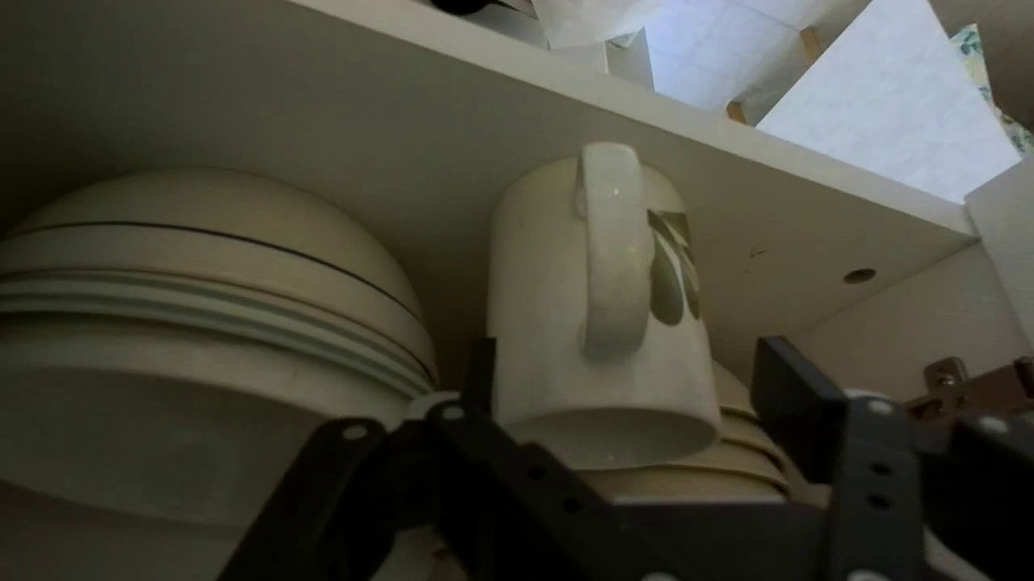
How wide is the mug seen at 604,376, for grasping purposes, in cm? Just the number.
7.4

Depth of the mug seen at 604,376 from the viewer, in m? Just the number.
0.177

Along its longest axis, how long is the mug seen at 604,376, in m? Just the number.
0.122

